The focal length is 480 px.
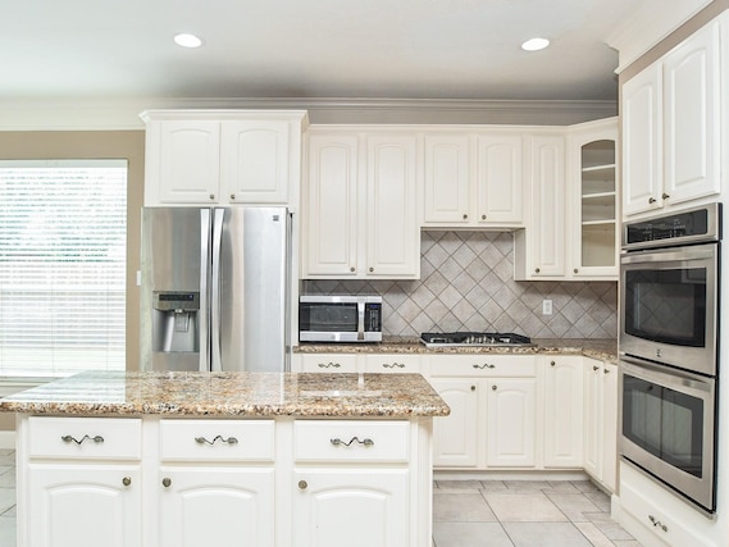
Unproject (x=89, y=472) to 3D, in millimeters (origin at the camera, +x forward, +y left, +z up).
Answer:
(1597, 923, -665)

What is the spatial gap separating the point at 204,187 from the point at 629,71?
2536mm

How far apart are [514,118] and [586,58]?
0.80m

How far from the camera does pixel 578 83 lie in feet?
10.8

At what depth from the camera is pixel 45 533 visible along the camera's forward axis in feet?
5.23

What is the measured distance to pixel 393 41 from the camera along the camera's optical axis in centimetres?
267

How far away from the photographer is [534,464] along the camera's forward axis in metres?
3.10

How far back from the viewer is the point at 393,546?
1589 millimetres

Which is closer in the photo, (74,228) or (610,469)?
(610,469)

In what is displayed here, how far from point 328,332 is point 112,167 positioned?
2.13 m

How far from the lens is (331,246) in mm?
3321

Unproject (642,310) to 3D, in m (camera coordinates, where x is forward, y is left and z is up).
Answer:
(2.29, -1.31, -0.18)

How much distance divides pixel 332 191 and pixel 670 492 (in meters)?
2.49

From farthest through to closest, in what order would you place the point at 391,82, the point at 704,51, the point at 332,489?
the point at 391,82 → the point at 704,51 → the point at 332,489

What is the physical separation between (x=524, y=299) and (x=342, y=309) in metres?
1.43

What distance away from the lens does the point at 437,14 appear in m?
2.40

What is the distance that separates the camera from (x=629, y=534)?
2.47 metres

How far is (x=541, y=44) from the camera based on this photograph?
270 centimetres

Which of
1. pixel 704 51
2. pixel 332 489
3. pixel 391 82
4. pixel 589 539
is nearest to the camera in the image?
pixel 332 489

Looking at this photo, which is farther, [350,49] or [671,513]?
[350,49]

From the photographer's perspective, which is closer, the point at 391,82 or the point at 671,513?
the point at 671,513

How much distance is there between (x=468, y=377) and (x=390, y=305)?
84 cm

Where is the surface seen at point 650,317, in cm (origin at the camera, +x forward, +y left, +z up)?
(223, -131, -20)
